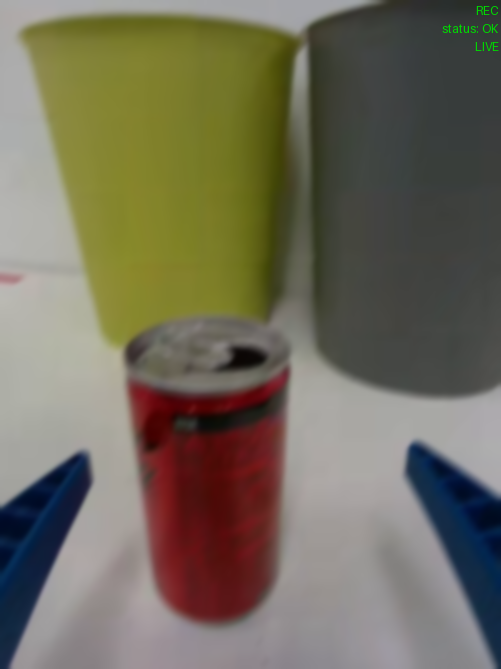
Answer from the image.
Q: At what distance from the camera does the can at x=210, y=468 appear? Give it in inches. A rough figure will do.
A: roughly 5 inches
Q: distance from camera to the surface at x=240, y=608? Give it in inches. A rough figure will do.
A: roughly 6 inches
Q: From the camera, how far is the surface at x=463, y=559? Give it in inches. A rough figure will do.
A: roughly 4 inches
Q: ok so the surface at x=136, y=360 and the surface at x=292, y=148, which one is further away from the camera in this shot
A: the surface at x=292, y=148
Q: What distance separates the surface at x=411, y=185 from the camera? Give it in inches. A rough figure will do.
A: roughly 10 inches
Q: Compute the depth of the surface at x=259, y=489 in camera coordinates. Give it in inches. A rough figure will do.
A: roughly 5 inches
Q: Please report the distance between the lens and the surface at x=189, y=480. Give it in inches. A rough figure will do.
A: roughly 5 inches
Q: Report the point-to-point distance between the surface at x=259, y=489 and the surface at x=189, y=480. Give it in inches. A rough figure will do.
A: roughly 1 inch
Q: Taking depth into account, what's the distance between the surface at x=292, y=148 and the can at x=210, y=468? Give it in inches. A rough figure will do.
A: roughly 15 inches
